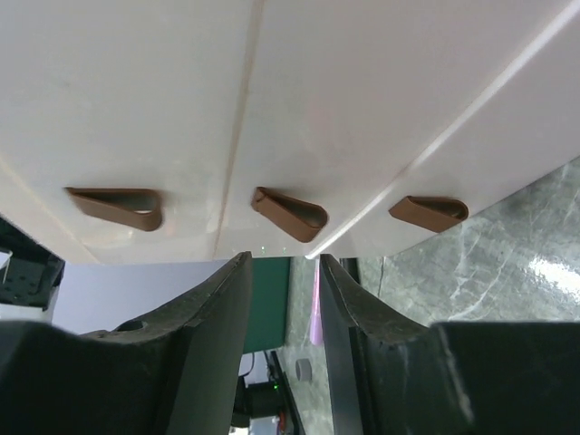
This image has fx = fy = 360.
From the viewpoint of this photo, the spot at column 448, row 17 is 3.4 inches away.
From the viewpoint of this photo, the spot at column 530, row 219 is 7.2 inches away.
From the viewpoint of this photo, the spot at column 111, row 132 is 4.3 inches away.
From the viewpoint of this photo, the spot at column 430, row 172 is 6.2 inches away.
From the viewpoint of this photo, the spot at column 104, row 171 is 5.1 inches away.
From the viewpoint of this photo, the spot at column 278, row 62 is 3.6 inches away.
